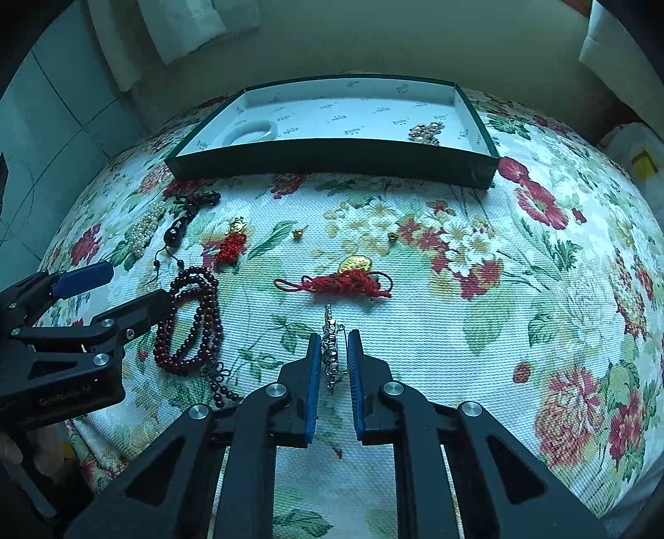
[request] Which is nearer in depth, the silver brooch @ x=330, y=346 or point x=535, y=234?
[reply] the silver brooch @ x=330, y=346
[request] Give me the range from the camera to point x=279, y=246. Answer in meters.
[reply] 0.18 m
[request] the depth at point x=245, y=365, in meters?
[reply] 0.14 m
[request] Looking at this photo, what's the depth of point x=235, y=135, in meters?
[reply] 0.27 m
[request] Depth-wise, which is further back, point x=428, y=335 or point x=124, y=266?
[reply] point x=124, y=266
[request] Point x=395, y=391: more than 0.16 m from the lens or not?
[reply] no
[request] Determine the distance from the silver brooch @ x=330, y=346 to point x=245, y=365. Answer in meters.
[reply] 0.05 m
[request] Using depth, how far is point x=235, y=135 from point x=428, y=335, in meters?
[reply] 0.31 m
